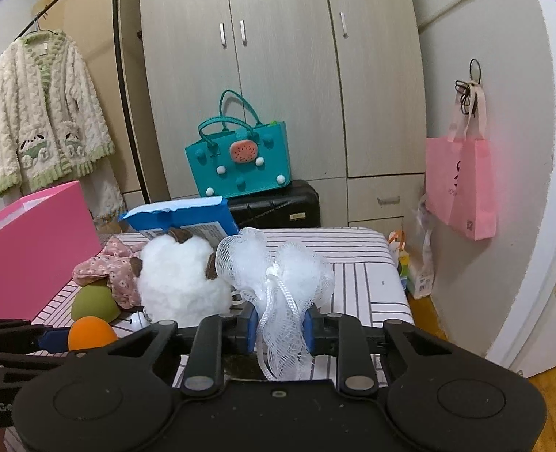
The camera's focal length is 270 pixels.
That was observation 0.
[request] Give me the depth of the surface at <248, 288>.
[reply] roughly 5.4 inches
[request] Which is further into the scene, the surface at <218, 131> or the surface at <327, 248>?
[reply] the surface at <218, 131>
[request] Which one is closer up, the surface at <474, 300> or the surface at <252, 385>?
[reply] the surface at <252, 385>
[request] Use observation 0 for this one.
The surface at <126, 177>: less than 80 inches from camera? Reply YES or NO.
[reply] YES
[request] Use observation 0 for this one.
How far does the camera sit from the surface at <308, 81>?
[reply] roughly 34.4 inches
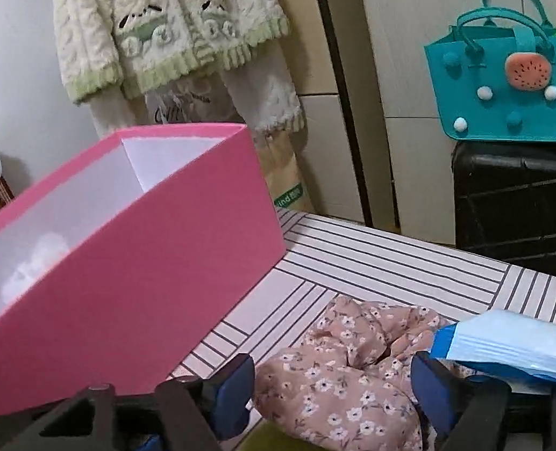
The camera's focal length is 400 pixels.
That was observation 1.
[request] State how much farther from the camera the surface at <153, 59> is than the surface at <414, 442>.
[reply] roughly 27.4 inches
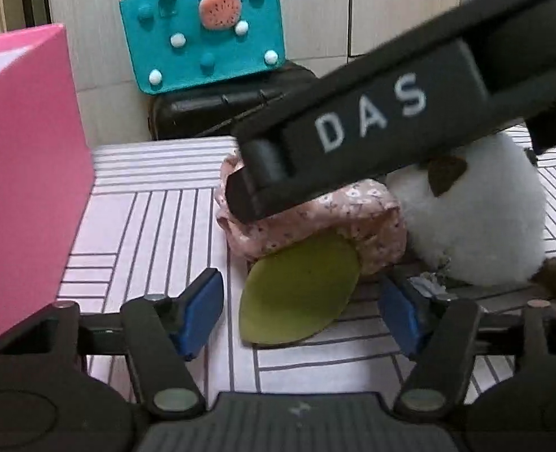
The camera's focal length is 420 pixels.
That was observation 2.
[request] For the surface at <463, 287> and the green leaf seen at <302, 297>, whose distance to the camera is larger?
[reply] the surface at <463, 287>
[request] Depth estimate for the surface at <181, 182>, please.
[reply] roughly 10.9 inches
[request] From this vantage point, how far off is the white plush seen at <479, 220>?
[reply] roughly 6.4 inches
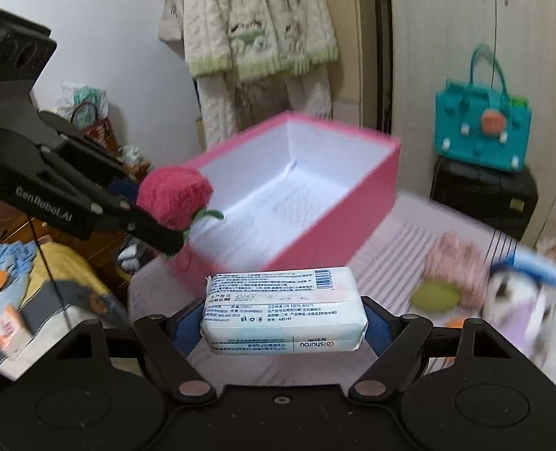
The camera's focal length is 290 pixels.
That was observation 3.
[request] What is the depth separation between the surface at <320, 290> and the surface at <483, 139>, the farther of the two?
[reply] roughly 22.1 inches
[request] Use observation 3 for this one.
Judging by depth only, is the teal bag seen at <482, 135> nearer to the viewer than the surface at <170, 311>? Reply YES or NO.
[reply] NO
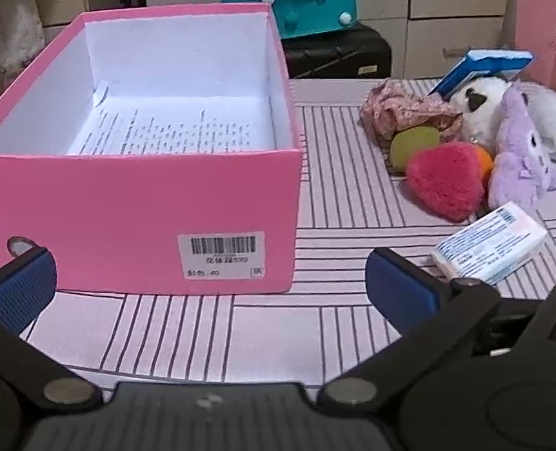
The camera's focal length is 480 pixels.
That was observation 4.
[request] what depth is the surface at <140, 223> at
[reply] roughly 10.5 inches
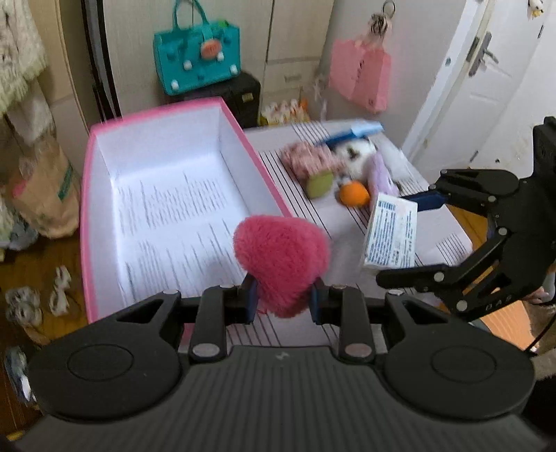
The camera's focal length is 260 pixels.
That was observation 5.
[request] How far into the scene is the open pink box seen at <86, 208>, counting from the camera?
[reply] roughly 8.7 inches
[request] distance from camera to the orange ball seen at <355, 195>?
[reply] roughly 15.4 inches
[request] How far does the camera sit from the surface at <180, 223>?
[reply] roughly 13.6 inches
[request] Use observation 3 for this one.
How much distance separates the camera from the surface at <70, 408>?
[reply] roughly 1.6 inches
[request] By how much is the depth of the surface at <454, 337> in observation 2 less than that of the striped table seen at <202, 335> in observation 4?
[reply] 8.2 inches
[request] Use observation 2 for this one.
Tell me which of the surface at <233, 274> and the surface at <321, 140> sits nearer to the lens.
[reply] the surface at <321, 140>
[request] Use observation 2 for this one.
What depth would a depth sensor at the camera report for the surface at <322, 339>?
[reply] roughly 6.9 inches
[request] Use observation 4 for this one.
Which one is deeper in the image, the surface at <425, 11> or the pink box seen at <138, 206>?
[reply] the surface at <425, 11>
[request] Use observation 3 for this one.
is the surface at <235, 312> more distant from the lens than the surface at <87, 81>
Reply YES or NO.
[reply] NO
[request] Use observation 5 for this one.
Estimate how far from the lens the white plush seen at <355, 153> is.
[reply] roughly 16.1 inches
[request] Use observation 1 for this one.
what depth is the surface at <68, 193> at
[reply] roughly 14.5 inches
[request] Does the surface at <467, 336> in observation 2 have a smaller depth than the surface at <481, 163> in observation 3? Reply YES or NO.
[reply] YES
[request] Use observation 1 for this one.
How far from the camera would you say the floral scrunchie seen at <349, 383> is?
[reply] roughly 5.9 inches
